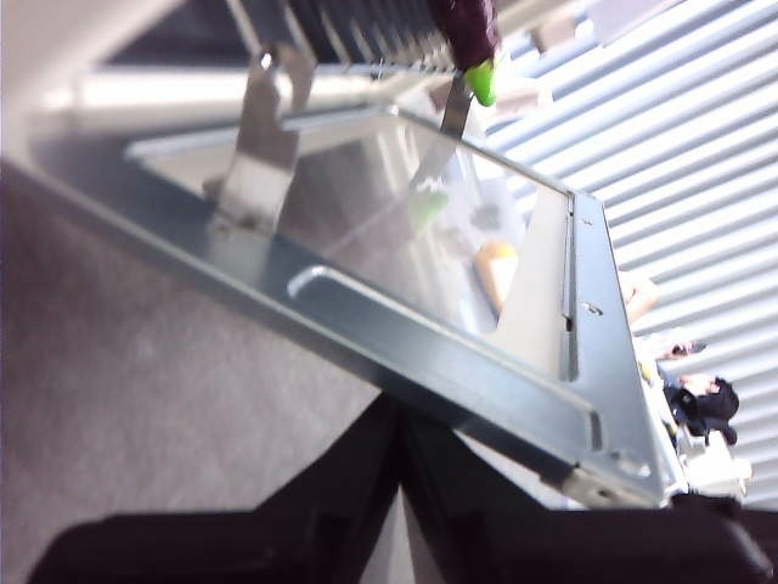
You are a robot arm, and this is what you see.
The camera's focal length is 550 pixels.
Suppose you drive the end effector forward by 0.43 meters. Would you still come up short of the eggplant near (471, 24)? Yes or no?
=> no
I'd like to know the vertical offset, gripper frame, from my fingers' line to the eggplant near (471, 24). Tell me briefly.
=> Roughly 0.101 meters up.
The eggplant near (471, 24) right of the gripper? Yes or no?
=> yes
